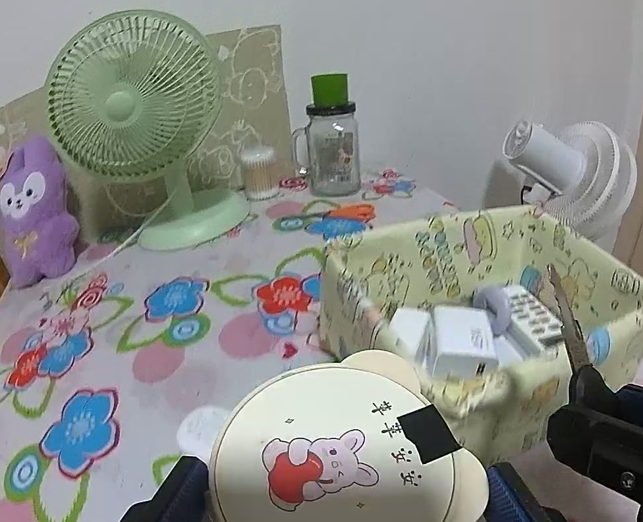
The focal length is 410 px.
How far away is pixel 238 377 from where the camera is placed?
30.6 centimetres

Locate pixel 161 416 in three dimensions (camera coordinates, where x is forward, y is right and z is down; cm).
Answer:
(27.8, -12.5, 11.3)

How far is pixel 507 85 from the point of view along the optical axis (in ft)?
2.512

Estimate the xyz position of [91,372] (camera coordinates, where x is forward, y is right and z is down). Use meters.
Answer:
(0.330, -0.220, 0.093)

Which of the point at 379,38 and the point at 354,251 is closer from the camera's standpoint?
the point at 354,251

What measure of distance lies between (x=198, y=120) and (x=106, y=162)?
4.61 inches

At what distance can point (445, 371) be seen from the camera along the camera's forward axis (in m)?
0.266

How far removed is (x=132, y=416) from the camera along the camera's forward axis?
0.918 feet

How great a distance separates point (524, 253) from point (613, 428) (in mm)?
272

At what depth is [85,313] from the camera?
16.58 inches

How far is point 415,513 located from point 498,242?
0.888 ft

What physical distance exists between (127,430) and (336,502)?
0.241 m

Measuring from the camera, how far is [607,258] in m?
0.243

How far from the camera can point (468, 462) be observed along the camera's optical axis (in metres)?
0.101

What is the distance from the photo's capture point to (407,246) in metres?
0.291

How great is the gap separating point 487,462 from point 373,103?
2.140ft

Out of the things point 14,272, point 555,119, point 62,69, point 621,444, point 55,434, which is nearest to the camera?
point 621,444

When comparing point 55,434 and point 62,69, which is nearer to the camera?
point 55,434

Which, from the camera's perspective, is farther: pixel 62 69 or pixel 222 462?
pixel 62 69

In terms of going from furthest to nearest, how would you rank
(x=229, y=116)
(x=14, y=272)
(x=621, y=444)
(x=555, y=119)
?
(x=555, y=119), (x=229, y=116), (x=14, y=272), (x=621, y=444)

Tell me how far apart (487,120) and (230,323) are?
0.715 meters

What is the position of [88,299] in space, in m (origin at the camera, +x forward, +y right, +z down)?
(0.446, -0.290, 0.034)

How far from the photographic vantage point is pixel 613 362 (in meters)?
0.185
